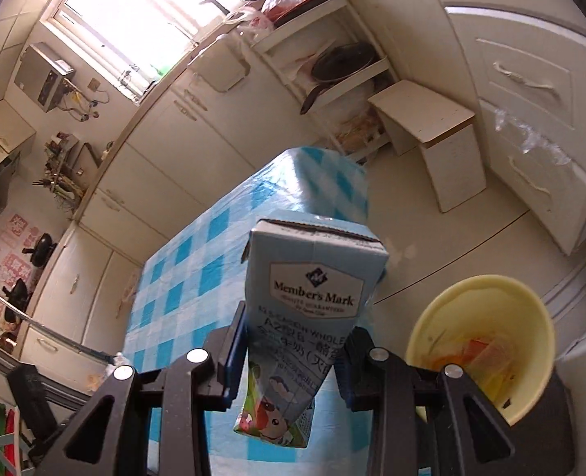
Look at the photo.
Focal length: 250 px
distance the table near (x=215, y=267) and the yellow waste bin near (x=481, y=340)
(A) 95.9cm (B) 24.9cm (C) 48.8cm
(C)
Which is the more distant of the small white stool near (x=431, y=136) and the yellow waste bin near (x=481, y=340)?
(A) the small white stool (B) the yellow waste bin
(A)
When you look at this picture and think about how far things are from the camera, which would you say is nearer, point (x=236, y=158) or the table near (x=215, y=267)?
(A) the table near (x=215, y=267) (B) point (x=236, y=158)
(A)
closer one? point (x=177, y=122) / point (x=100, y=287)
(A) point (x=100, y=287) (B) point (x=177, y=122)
(B)
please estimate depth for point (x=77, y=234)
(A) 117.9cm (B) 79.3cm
(A)
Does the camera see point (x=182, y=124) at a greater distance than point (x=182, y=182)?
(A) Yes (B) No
(B)
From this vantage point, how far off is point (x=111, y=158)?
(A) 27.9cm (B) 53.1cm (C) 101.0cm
(C)
